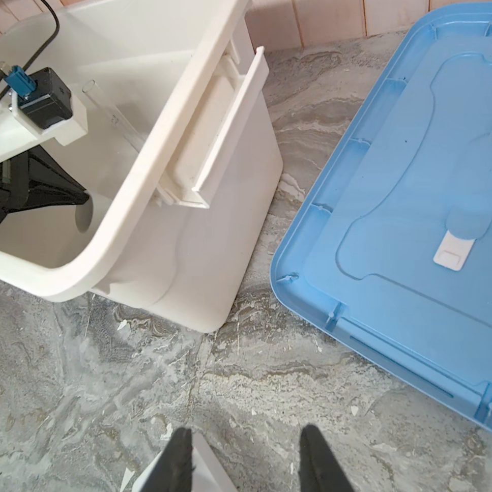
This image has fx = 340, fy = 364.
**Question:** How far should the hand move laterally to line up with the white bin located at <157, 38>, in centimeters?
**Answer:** left: 7.2

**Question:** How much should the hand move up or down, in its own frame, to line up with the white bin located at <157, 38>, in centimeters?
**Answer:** up: 10.9

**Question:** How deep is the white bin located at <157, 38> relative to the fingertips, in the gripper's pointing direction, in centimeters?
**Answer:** 29.1

